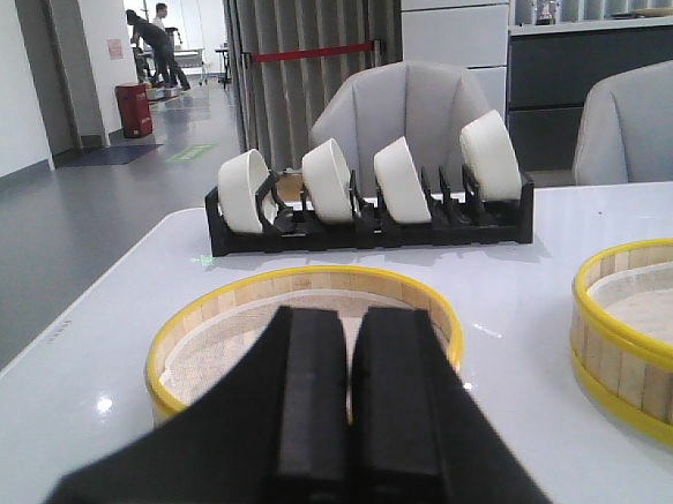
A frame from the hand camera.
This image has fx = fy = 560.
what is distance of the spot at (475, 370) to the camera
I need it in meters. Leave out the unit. 0.459
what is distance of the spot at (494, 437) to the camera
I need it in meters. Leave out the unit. 0.080
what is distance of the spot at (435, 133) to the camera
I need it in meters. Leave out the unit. 1.510
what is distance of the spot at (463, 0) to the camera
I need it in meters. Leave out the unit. 3.079
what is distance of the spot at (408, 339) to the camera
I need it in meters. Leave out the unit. 0.103
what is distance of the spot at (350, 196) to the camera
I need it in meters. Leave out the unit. 0.724
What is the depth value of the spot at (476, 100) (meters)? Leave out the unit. 1.435
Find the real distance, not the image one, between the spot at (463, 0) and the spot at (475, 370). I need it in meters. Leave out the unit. 3.074
